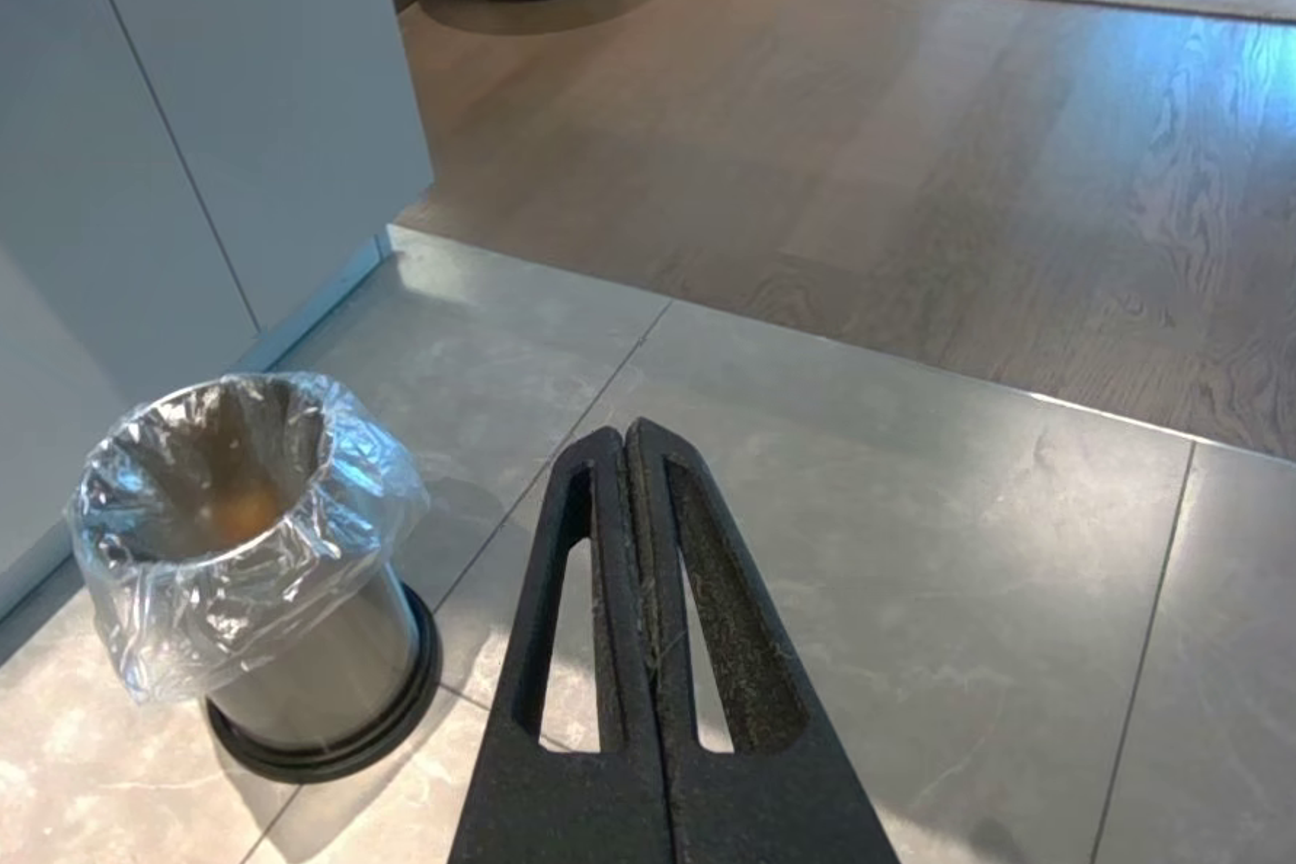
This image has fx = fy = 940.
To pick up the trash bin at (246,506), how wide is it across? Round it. The trash bin at (246,506): about 21 cm.
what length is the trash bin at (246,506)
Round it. close to 35 cm
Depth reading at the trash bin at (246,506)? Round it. I'd estimate 77 cm.
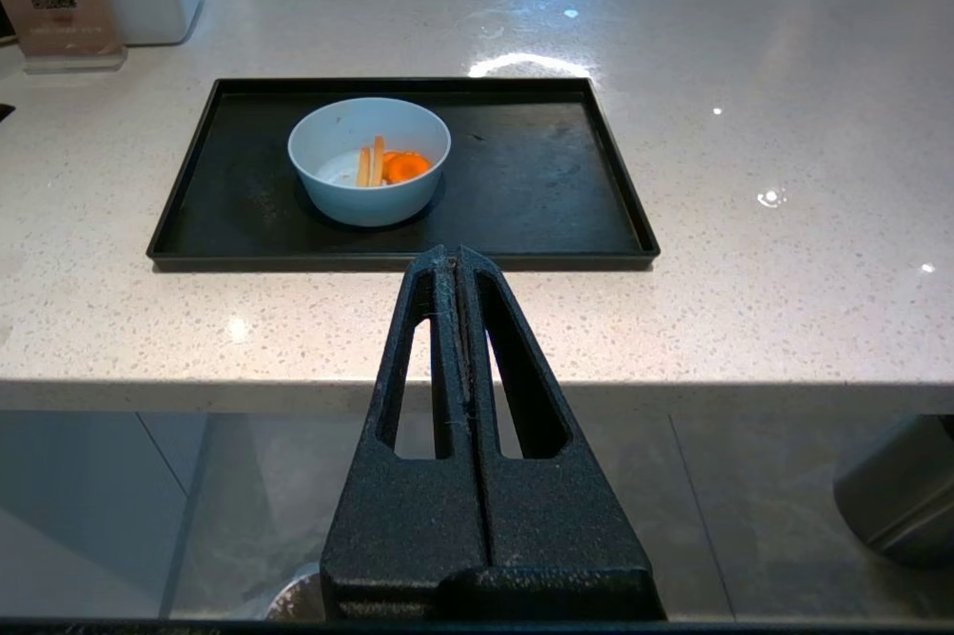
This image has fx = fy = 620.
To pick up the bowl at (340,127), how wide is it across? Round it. The bowl at (340,127): about 12 cm.
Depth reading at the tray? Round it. I'd estimate 49 cm.
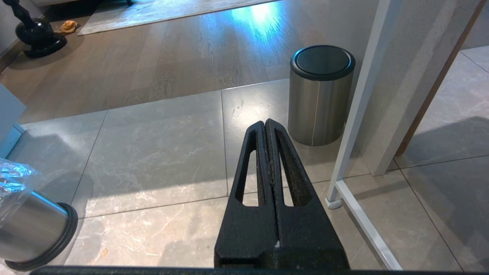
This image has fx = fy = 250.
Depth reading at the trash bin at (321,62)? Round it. I'd estimate 79 cm.
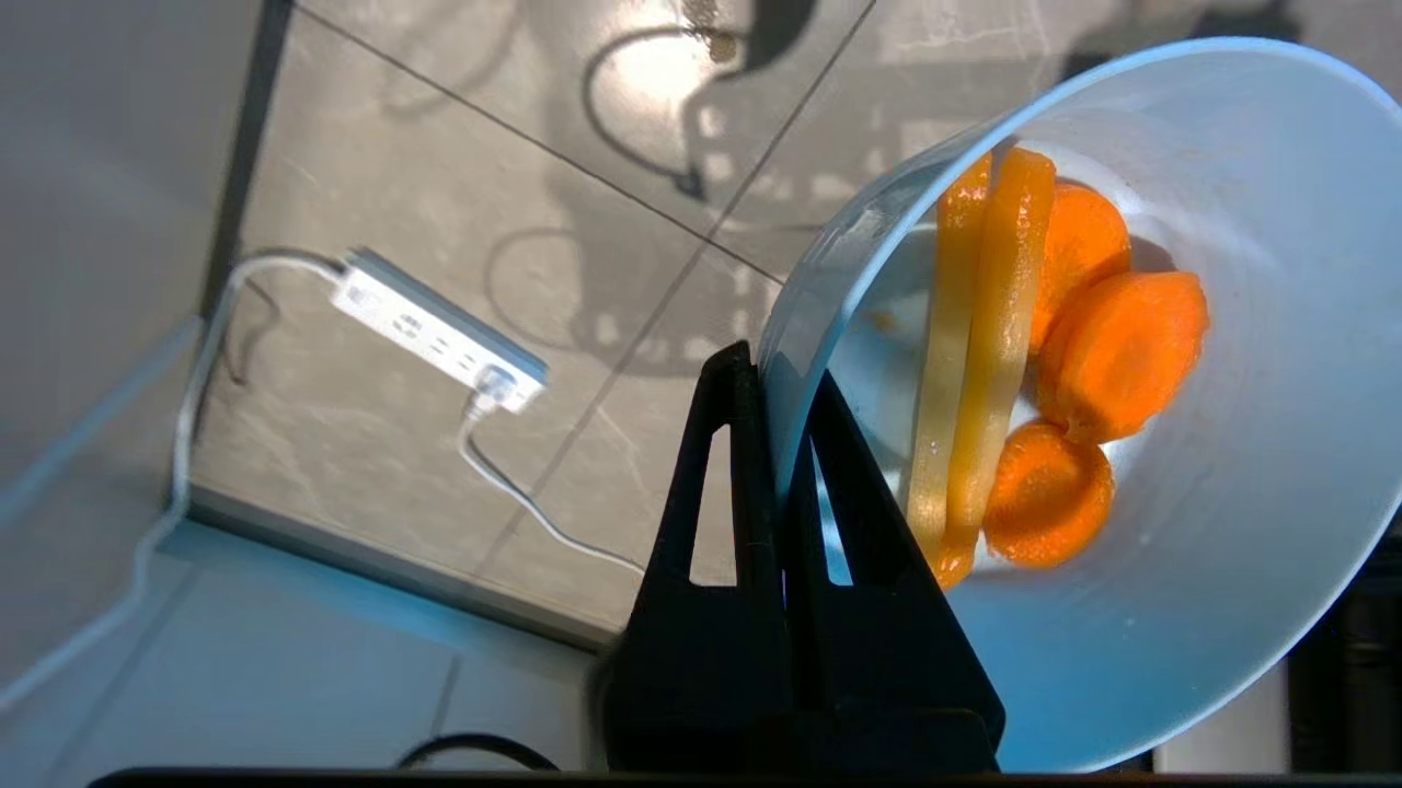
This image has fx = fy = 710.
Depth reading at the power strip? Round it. I'd estimate 66 cm.
